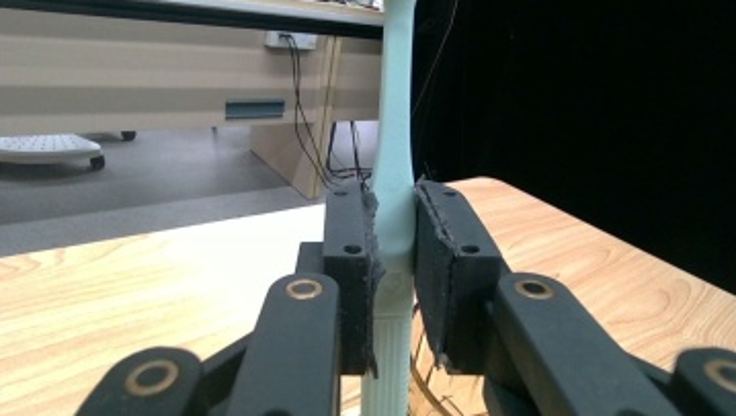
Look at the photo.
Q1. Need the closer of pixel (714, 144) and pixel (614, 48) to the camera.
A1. Pixel (714, 144)

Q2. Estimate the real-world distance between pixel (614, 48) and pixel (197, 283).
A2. 122 cm

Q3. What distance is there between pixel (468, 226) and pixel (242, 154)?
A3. 204 cm

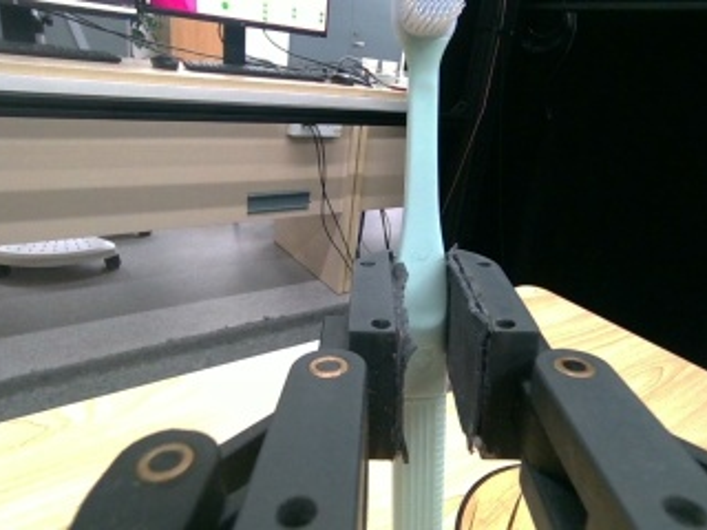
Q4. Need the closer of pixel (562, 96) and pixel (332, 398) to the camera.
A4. Pixel (332, 398)

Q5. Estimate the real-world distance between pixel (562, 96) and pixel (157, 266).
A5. 150 cm

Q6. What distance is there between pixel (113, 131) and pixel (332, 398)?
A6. 131 cm

